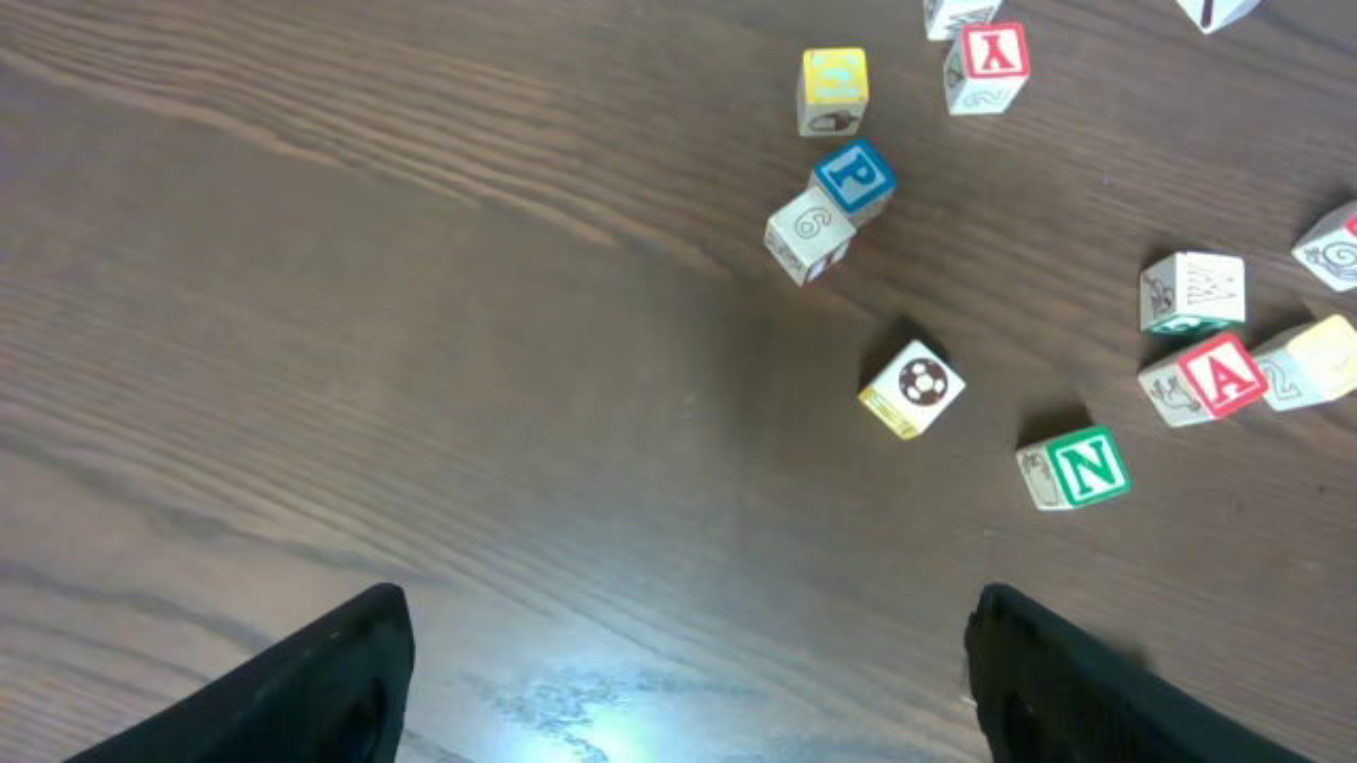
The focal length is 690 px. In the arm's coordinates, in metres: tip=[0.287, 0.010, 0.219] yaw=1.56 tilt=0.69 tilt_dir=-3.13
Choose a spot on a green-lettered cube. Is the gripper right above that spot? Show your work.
Green-lettered cube: at (1071, 467)
Going straight down, the gripper lands at: (687, 568)
Gap right in the picture ~ 0.165 m
Gap up in the picture ~ 0.045 m
Picture right, in the arm's axes = (cos(yaw), sin(yaw)) = (cos(1.56), sin(1.56)) = (0.011, 1.000)
Picture up, in the arm's axes = (-sin(yaw), cos(yaw)) = (-1.000, 0.011)
Move = gap right * picture right + gap up * picture up = 0.165 * (0.011, 1.000) + 0.045 * (-1.000, 0.011) = (-0.043, 0.165) m
Target = tip + move = (0.287, 0.010) + (-0.043, 0.165) = (0.244, 0.175) m
Distance to move = sqrt((-0.043)**2 + 0.165**2) = 0.171 m
Lined up (within 0.02 m)? 0.171 >= 0.02, so no
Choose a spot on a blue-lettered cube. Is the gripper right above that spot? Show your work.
Blue-lettered cube: at (855, 176)
Going straight down, the gripper lands at: (687, 568)
Gap right in the picture ~ 0.078 m
Gap up in the picture ~ 0.180 m
Picture right, in the arm's axes = (cos(yaw), sin(yaw)) = (cos(1.56), sin(1.56)) = (0.011, 1.000)
Picture up, in the arm's axes = (-sin(yaw), cos(yaw)) = (-1.000, 0.011)
Move = gap right * picture right + gap up * picture up = 0.078 * (0.011, 1.000) + 0.180 * (-1.000, 0.011) = (-0.179, 0.080) m
Target = tip + move = (0.287, 0.010) + (-0.179, 0.080) = (0.108, 0.090) m
Distance to move = sqrt((-0.179)**2 + 0.080**2) = 0.196 m
Lined up (within 0.02 m)? 0.196 >= 0.02, so no
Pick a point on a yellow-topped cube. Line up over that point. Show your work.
Yellow-topped cube: at (832, 87)
Going straight down, the gripper lands at: (687, 568)
Gap right in the picture ~ 0.069 m
Gap up in the picture ~ 0.228 m
Picture right, in the arm's axes = (cos(yaw), sin(yaw)) = (cos(1.56), sin(1.56)) = (0.011, 1.000)
Picture up, in the arm's axes = (-sin(yaw), cos(yaw)) = (-1.000, 0.011)
Move = gap right * picture right + gap up * picture up = 0.069 * (0.011, 1.000) + 0.228 * (-1.000, 0.011) = (-0.227, 0.072) m
Target = tip + move = (0.287, 0.010) + (-0.227, 0.072) = (0.060, 0.082) m
Distance to move = sqrt((-0.227)**2 + 0.072**2) = 0.238 m
Lined up to begin with (within 0.02 m)? 0.238 >= 0.02, so no
